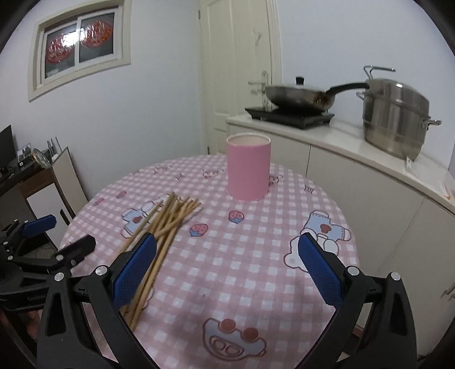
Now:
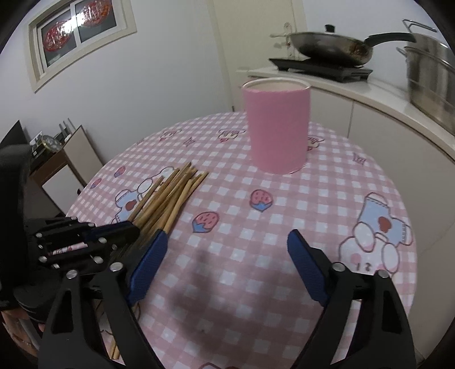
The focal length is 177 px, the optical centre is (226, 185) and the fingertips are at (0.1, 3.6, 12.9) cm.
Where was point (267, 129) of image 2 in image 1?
[241, 170]
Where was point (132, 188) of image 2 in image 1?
[136, 208]
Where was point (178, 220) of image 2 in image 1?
[179, 229]
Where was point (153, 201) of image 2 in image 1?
[157, 217]
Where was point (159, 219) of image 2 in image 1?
[163, 229]
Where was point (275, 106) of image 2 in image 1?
[247, 155]
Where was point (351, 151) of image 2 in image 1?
[304, 184]
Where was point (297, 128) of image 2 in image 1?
[261, 170]
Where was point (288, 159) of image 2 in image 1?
[255, 191]
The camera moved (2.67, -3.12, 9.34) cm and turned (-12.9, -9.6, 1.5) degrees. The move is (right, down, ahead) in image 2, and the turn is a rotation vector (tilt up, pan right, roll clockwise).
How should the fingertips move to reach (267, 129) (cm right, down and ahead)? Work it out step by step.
Same point in image 1: (241, 170)
Lens distortion: small
With the camera's turn undone = (241, 170) rotated by (12.9, 9.6, -1.5) degrees = (272, 126)
Parallax in x = 272 - 267 = 5 px, too small to triangulate
Depth ~ 18.3 cm
Right of the camera ~ 4.4 cm
Down from the camera ~ -6.1 cm
Offset = (right, down, depth) - fingertips = (4.4, -6.1, 18.3) - (0.1, 3.6, 12.9) = (4.3, -9.7, 5.4) cm
Between the fingers? no
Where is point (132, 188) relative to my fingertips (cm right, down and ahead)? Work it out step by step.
Same point in image 1: (136, 208)
Lens distortion: large, but it has little effect on this depth
With the camera's turn undone = (136, 208) rotated by (12.9, 9.6, -1.5) degrees = (171, 170)
Parallax in x = 171 - 132 = 39 px
Pixels from centre = 171 - 226 = -55 px
Depth = (focal length * move right - pixels from centre * move ahead) / parallax = (177 * 2.67 - (-55) * 9.34) / 39 = (472.59 - (-513.7)) / 39 = 986.29 / 39 = 25.3 cm
Right of the camera ~ -15.1 cm
Down from the camera ~ 0.6 cm
Offset = (right, down, depth) - fingertips = (-15.1, 0.6, 25.3) - (0.1, 3.6, 12.9) = (-15.2, -3.0, 12.4) cm
Between the fingers? no
